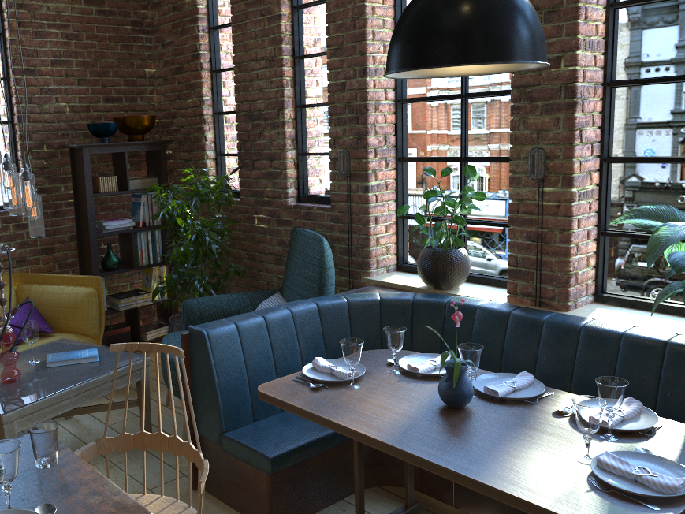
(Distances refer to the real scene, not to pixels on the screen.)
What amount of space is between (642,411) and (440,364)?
792 millimetres

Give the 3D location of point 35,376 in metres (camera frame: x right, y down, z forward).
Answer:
(-1.57, 0.62, 3.43)

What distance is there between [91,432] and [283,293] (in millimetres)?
1420

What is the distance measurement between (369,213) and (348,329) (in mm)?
809

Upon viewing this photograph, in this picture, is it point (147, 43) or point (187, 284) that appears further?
point (147, 43)

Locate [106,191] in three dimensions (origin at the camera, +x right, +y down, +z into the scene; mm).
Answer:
(-1749, -484, 5005)

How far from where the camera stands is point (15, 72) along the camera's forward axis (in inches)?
186

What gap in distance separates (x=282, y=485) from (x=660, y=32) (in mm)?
2526

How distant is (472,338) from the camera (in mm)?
3461

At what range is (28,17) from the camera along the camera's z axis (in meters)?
4.76

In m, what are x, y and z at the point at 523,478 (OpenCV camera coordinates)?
(0.53, 0.65, 2.11)

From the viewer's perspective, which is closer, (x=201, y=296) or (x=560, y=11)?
(x=560, y=11)

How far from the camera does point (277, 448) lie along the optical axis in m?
2.95

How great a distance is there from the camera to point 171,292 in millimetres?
4855

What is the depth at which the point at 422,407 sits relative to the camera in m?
2.64

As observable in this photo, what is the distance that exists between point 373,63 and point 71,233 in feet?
8.89

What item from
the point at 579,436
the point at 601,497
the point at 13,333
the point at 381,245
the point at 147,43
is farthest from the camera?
the point at 147,43

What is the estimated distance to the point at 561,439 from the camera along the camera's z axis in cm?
237

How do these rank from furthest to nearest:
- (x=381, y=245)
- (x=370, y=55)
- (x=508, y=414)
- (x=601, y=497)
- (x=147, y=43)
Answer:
(x=147, y=43), (x=381, y=245), (x=370, y=55), (x=508, y=414), (x=601, y=497)

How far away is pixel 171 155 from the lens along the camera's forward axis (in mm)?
5500

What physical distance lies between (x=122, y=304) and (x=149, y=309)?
588 millimetres

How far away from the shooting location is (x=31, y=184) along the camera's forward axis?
10.9 feet

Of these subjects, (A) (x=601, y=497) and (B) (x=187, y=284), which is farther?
(B) (x=187, y=284)
